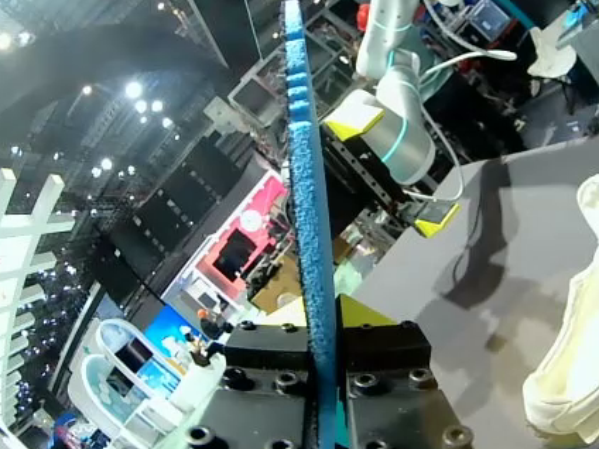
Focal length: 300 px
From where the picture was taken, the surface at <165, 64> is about 15.3 feet away.
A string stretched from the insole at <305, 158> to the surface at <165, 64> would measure 19.8 feet.
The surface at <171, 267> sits 20.8 feet from the camera.
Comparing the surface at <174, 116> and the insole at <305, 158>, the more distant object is the surface at <174, 116>.
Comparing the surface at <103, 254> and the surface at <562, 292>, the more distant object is the surface at <103, 254>.
